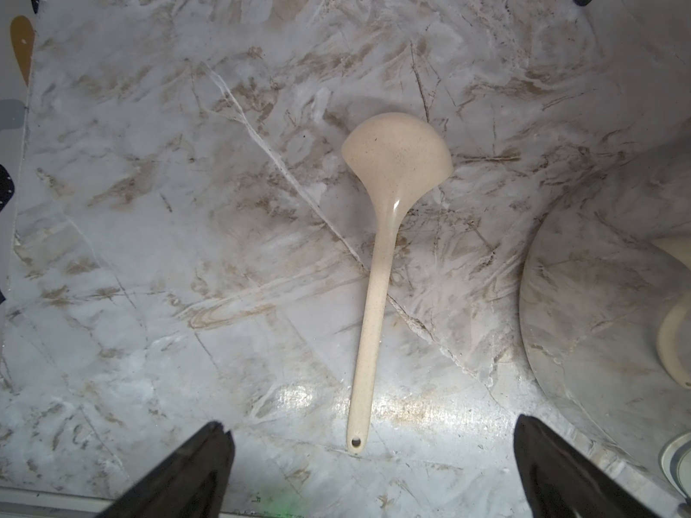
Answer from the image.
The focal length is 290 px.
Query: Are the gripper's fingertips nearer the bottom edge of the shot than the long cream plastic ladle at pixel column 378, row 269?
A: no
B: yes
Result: B
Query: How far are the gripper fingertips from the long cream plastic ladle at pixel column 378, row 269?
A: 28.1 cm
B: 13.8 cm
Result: B
